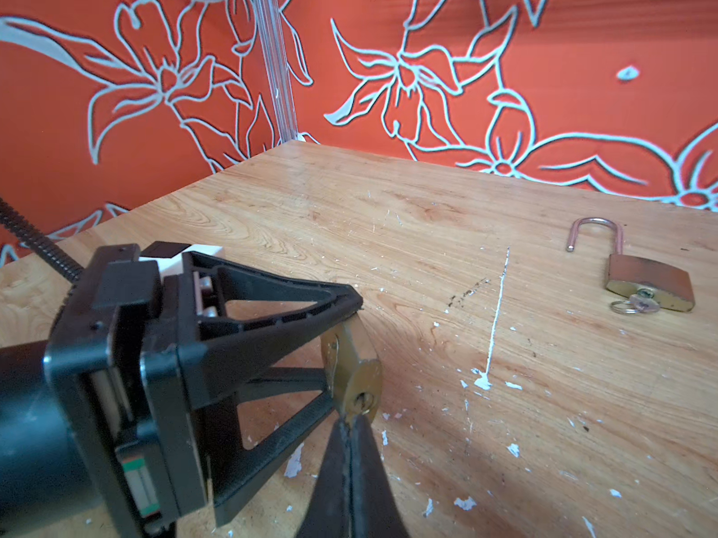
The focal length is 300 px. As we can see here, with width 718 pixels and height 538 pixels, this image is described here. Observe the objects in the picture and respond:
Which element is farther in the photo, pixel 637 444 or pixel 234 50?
pixel 234 50

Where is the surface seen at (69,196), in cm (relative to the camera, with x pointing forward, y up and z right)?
(45.9, 10.7, -45.5)

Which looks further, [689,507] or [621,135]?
[621,135]

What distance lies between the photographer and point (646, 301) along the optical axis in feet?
0.870

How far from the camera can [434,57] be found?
19.29 inches

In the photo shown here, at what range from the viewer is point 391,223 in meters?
0.404

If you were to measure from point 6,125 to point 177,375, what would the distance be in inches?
21.93

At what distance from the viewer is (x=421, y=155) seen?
0.589 meters

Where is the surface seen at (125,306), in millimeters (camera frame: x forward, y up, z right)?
(88, -10, -69)

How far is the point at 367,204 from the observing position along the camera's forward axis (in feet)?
1.475

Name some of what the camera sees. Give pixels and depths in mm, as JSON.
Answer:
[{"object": "table", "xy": [443, 209], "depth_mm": 422}, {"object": "keyway", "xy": [362, 400], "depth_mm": 134}]

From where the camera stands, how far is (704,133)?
1.206 feet

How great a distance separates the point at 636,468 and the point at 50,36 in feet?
2.423

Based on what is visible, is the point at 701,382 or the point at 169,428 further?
the point at 701,382

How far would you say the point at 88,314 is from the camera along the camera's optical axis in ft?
0.270

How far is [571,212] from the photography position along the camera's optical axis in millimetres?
395

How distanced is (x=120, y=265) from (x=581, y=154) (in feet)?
1.815

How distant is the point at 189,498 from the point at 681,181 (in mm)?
589
